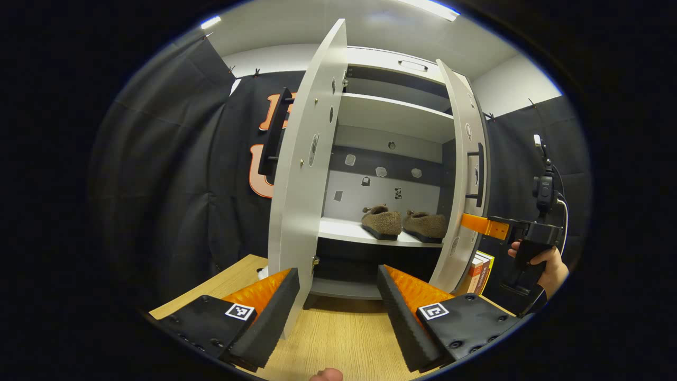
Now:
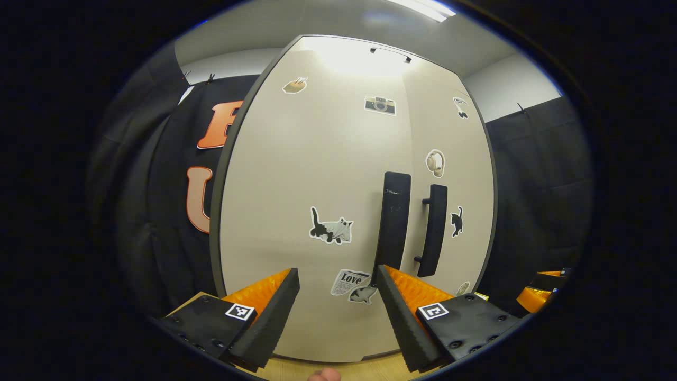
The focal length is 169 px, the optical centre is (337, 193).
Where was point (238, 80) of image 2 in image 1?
[284, 75]
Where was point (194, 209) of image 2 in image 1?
[256, 179]
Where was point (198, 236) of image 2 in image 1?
[258, 203]
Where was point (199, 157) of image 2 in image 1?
[261, 137]
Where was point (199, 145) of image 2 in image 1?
[261, 127]
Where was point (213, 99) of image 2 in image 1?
[265, 91]
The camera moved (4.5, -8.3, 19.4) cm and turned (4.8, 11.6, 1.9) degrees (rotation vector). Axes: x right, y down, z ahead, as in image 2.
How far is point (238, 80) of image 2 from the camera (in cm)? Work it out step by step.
Match in image 1: (284, 75)
Lens distortion: too large to triangulate
Depth ≈ 75.8 cm
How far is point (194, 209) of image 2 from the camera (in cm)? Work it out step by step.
Match in image 1: (256, 179)
Lens distortion: too large to triangulate
Depth ≈ 59.5 cm
